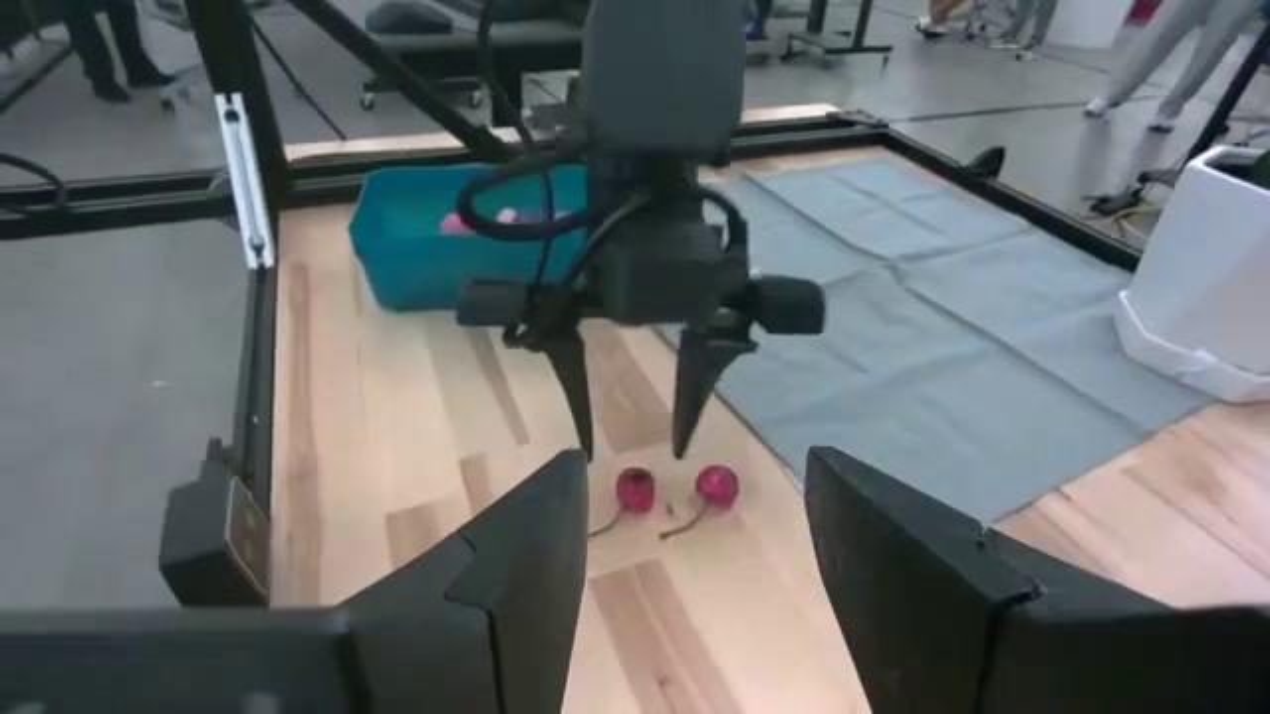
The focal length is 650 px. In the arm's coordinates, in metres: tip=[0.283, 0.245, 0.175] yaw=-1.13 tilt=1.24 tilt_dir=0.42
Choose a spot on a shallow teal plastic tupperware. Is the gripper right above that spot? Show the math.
Shallow teal plastic tupperware: at (421, 264)
Where the gripper would land: below the image
Error right in the image ≈ -0.155 m
Error up in the image ≈ 0.328 m
Image right, in the arm's axes = (cos(yaw), sin(yaw)) = (cos(-1.13), sin(-1.13)) = (0.427, -0.904)
Image up, in the arm's axes = (-sin(yaw), cos(yaw)) = (0.904, 0.427)
Move = error right × image right + error up × image up = -0.155 × (0.427, -0.904) + 0.328 × (0.904, 0.427) = (0.230, 0.280) m
New position = tip + move = (0.283, 0.245) + (0.230, 0.280) = (0.513, 0.525) m
Distance to move = √(0.230² + 0.280²) = 0.362 m
Lined up (within 0.02 m)? 0.362 ≥ 0.02, so no
